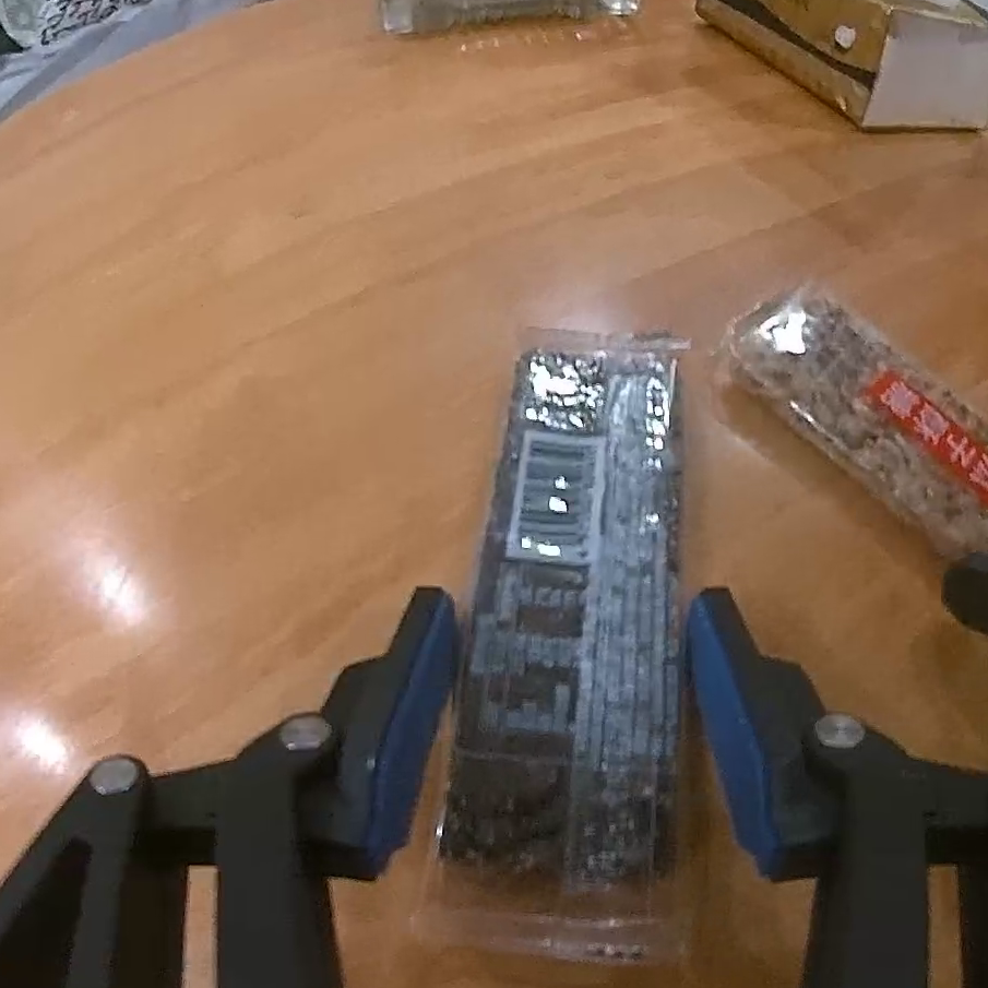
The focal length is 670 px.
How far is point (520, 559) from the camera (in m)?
0.129
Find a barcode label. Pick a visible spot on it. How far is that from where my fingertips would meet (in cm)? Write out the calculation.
Where the fingertips would meet: pixel (571, 607), depth ≈ 13.1 cm
Barcode label: pixel (557, 498), depth ≈ 13.7 cm
Forward = object depth - fingertip depth = 13.7 - 13.1 = 0.6 cm
Right of the fingertips ≈ -0.3 cm
Down from the fingertips ≈ -2.1 cm
Total distance = √(forward² + right² + down²) = √(0.6² + (-0.3)² + (-2.1)²) = 2.2 cm
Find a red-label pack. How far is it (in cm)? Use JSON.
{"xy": [903, 448], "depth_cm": 14.3}
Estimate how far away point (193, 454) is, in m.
0.155
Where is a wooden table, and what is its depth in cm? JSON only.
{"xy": [193, 262], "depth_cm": 20.3}
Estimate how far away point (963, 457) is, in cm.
14.0
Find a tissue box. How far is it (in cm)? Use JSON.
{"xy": [859, 22], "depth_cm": 22.7}
